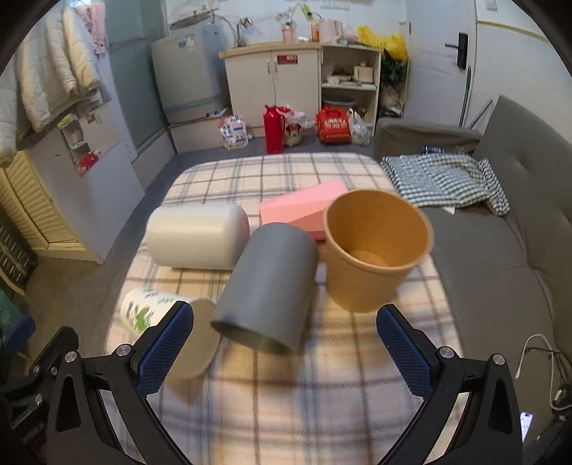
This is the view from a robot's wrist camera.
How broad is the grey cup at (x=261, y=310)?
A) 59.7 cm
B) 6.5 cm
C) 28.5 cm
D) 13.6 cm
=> B
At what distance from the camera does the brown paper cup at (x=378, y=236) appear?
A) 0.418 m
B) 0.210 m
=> B
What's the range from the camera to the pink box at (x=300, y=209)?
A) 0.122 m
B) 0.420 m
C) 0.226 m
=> C
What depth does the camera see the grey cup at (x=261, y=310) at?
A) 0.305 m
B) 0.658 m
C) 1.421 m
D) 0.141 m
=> D
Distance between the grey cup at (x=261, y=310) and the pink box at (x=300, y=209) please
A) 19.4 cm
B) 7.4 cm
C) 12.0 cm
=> C
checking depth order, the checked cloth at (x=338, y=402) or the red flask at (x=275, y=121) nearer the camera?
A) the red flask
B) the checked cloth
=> B
